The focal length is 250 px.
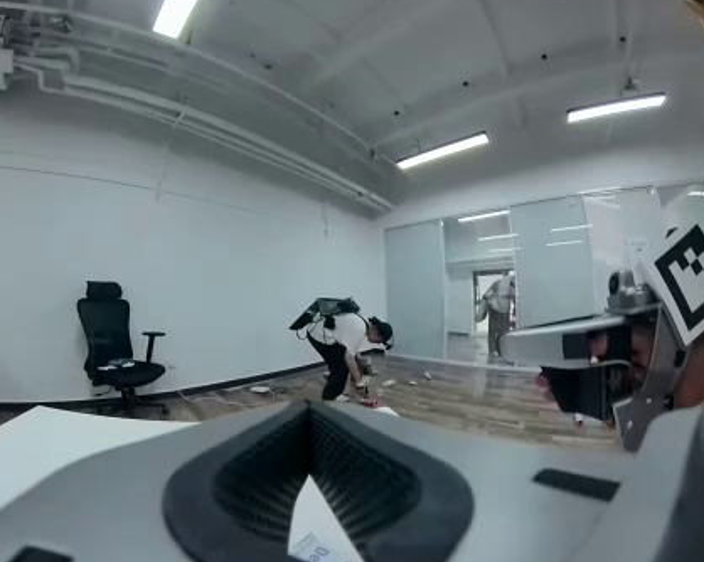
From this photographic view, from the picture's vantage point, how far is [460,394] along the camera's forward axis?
2.62 m

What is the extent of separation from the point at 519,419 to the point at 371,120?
162.08 inches

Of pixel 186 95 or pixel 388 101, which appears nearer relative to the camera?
pixel 186 95

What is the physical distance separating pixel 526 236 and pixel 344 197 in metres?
2.88

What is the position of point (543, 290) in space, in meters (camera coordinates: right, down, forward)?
(2.656, 0.125, 3.216)

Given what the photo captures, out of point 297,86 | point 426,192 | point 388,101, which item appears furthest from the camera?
point 426,192

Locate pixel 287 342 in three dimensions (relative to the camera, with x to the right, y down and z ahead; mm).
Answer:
(-822, 800, 3143)

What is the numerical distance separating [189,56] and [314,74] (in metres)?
1.38

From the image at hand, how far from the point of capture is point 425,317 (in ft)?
14.07

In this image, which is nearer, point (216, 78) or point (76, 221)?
point (76, 221)

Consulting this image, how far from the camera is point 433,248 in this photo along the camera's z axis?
13.992 feet

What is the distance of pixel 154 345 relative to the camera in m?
1.87

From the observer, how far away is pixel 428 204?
4314 millimetres

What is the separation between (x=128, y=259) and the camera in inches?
67.61

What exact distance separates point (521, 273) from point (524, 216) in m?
0.82

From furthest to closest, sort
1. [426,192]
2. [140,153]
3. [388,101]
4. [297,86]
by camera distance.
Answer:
[426,192]
[388,101]
[297,86]
[140,153]

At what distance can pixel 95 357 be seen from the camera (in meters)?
1.22

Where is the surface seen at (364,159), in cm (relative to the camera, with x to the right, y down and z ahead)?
(23.1, -186.4, 370.1)

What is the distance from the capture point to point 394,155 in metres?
4.21

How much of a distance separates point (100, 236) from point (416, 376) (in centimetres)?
389.3

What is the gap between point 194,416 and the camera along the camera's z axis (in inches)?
67.38

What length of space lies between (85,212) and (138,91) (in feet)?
3.68

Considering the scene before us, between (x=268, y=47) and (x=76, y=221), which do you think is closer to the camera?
(x=76, y=221)
